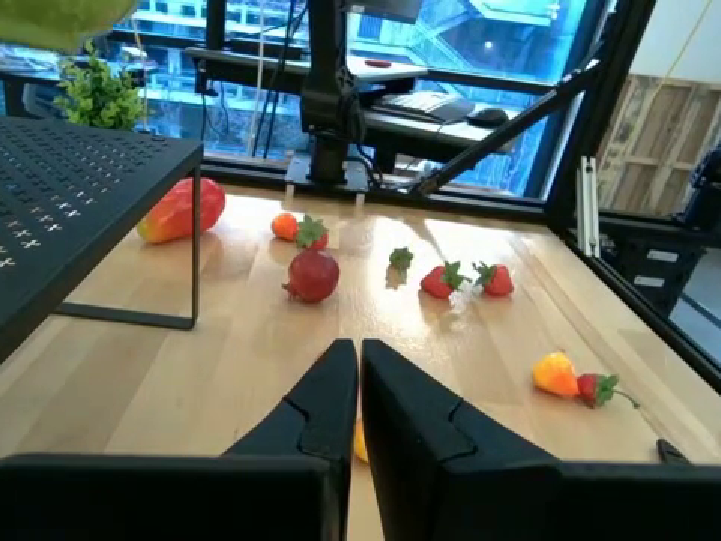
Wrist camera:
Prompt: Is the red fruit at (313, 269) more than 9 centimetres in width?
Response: nope

